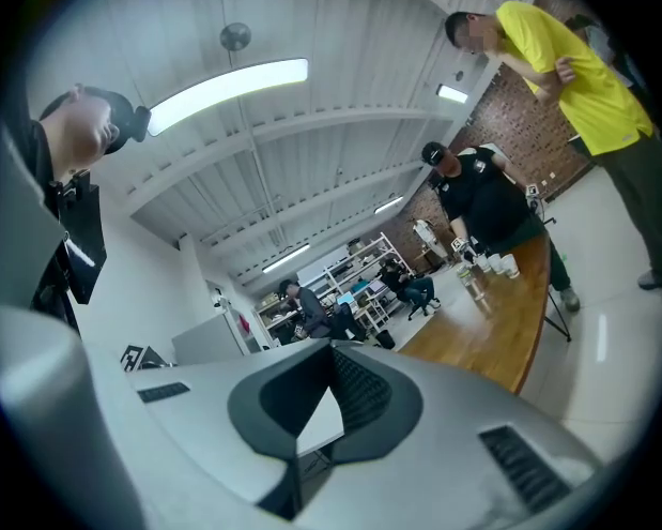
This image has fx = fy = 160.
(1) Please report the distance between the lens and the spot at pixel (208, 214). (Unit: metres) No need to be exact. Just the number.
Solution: 1.85
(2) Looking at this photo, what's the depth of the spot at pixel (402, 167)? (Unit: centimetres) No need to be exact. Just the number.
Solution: 348
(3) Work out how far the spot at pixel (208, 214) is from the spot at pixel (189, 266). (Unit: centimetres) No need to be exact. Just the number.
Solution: 74
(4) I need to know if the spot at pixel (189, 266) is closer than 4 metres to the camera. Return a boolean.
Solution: True
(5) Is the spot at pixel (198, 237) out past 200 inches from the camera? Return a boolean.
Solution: False
